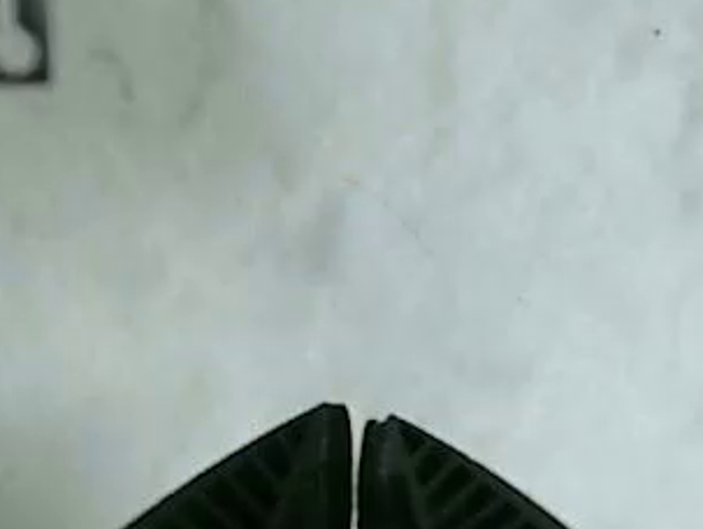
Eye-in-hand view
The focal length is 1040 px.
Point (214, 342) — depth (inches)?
About 7.1 inches.
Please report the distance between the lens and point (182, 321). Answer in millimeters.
About 181 millimeters.
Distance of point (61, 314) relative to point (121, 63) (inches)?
About 1.7 inches.
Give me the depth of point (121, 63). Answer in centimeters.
About 17.7 centimeters.
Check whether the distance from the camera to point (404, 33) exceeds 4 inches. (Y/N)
Y.
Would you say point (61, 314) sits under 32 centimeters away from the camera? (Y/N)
Y.
